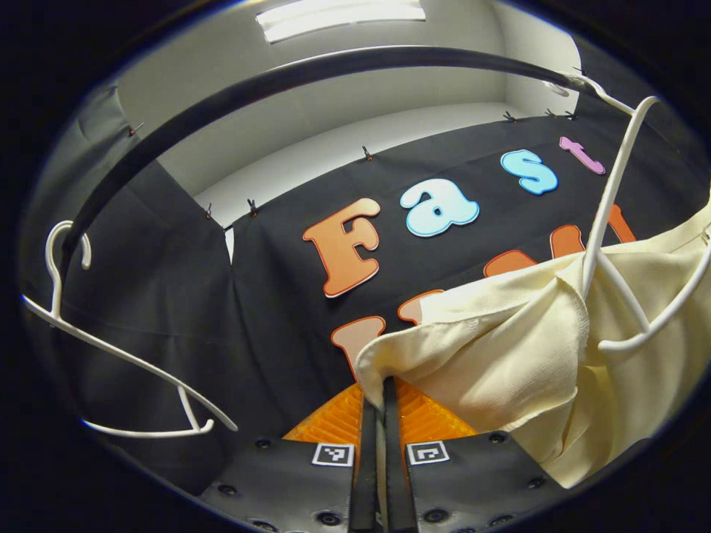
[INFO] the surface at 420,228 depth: 66.5 cm
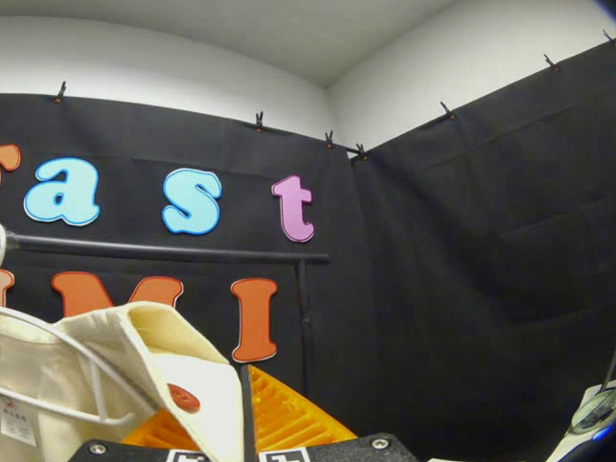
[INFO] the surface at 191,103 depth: 167.7 cm
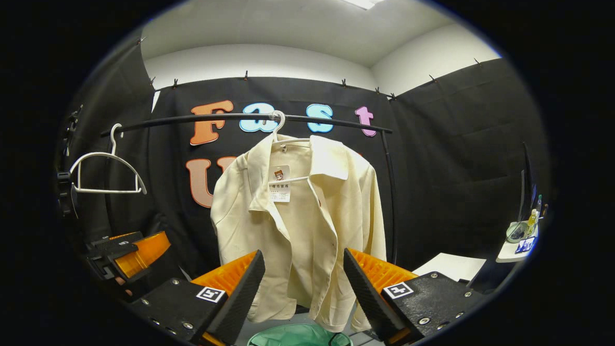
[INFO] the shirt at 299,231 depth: 35.9 cm
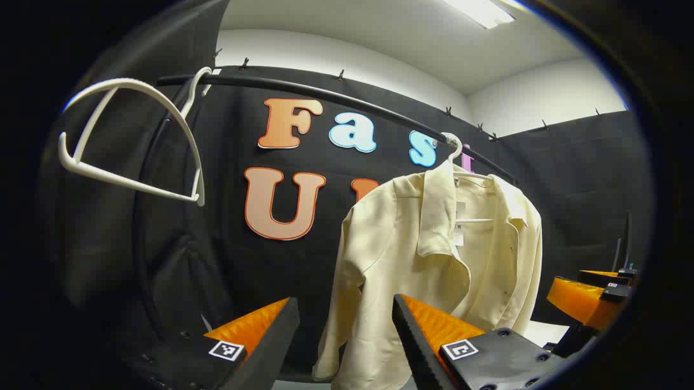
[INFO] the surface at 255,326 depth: 8.7 cm
